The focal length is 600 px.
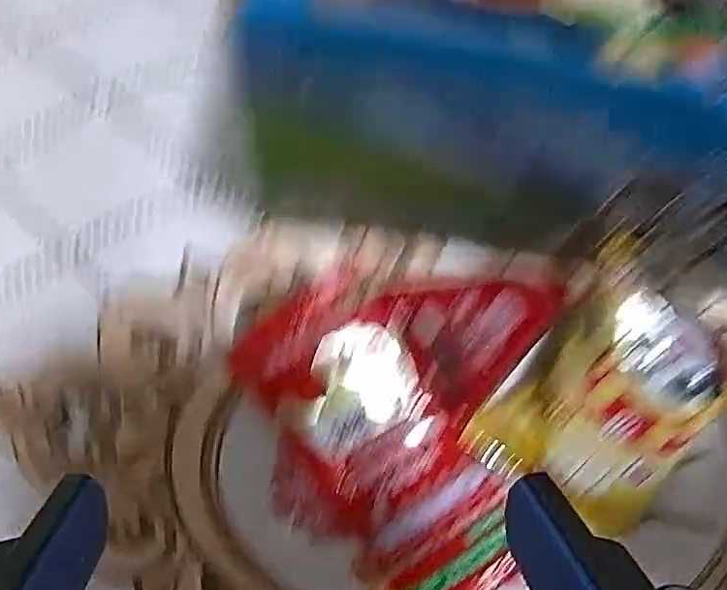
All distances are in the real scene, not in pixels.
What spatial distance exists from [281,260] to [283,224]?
1.4cm

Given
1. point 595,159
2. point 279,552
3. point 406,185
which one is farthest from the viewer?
point 279,552

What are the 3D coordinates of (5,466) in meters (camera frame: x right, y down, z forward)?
(-0.134, 0.065, 0.187)

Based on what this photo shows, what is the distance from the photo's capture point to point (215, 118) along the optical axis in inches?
8.68

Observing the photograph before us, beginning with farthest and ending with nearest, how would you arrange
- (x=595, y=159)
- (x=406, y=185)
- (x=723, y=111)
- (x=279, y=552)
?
(x=279, y=552) > (x=406, y=185) > (x=595, y=159) > (x=723, y=111)

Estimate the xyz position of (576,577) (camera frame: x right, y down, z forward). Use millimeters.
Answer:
(34, 43, 81)

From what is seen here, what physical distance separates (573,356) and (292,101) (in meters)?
0.12

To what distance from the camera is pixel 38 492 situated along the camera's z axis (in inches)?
7.43

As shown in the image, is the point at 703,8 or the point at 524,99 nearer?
the point at 524,99

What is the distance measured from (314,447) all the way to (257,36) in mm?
139

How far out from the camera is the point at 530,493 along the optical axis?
103 millimetres

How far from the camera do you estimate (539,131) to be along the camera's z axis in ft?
0.42

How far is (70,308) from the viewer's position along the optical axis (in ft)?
0.66

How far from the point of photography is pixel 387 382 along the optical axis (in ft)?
0.67

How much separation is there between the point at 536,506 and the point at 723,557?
0.595 feet

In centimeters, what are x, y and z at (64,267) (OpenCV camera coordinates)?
(-11.2, -1.1, 20.3)

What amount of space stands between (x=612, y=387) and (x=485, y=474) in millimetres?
53

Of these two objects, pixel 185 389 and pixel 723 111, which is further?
pixel 185 389

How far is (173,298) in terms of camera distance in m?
0.21

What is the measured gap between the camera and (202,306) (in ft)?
0.68

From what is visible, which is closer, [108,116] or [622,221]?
[622,221]

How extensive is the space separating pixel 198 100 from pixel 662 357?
0.20 m

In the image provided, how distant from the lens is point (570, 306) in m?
0.20
